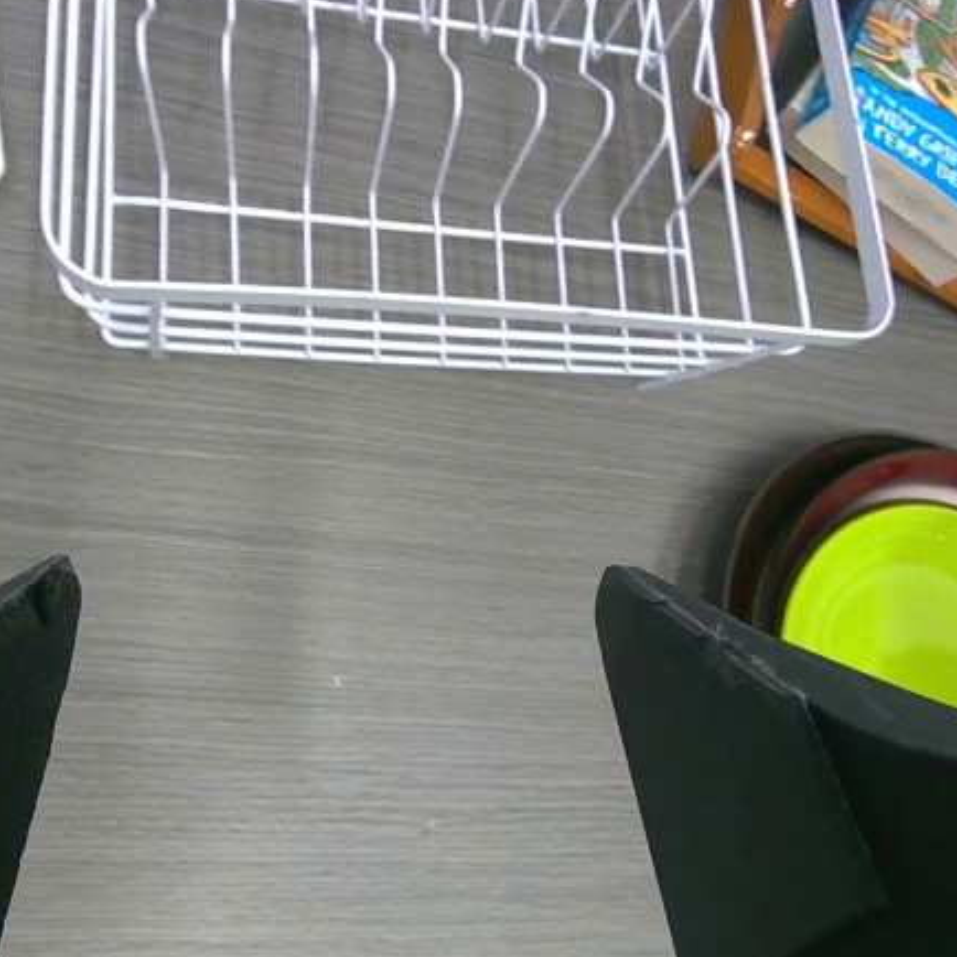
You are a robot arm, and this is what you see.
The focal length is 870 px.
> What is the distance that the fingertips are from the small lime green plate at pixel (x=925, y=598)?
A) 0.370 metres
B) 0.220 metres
A
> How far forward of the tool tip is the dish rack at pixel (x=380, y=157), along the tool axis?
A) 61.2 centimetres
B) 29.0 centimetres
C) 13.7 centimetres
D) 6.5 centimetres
B
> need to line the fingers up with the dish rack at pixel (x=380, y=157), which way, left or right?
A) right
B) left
A
